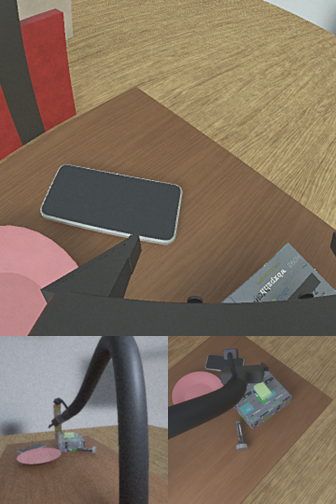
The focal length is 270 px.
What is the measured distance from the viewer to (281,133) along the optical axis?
1.669m

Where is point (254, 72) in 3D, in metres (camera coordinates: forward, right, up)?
(2.141, 0.716, 0.824)

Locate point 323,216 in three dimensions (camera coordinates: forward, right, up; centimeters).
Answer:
(127.7, 82.6, -26.4)

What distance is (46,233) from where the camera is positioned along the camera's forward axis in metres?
0.261

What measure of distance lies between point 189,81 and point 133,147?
5.658 feet

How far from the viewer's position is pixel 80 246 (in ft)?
0.840

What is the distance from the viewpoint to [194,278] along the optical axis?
0.796ft

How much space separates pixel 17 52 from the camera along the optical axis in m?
1.078

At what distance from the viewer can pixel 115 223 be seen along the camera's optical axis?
0.266 meters

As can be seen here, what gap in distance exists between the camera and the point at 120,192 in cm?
28.9

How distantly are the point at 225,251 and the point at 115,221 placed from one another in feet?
0.375

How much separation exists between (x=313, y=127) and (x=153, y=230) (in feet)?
6.074

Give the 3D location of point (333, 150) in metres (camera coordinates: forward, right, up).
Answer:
(1.611, 1.122, 0.121)

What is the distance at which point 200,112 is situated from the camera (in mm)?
1724

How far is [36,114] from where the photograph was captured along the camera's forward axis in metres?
1.391
